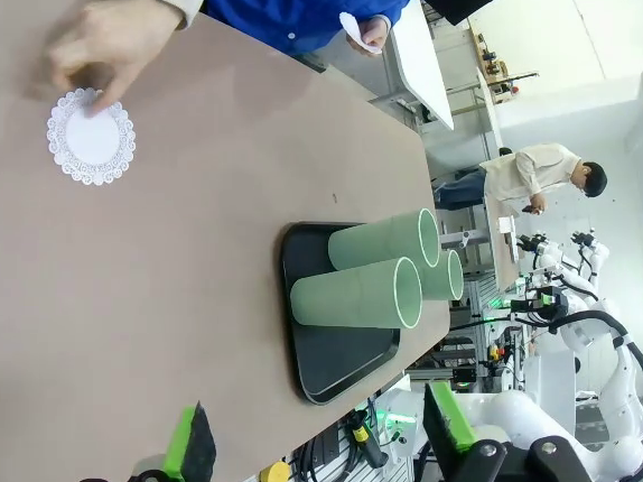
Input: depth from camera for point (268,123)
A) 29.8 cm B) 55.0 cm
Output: B) 55.0 cm
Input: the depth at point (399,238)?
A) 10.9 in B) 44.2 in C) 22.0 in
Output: C) 22.0 in
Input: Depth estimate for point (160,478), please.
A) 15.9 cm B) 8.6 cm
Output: B) 8.6 cm
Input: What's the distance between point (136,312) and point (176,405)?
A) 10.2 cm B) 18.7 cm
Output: A) 10.2 cm
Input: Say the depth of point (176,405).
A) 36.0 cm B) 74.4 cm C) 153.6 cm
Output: A) 36.0 cm
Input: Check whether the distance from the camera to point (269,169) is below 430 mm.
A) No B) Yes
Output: A) No
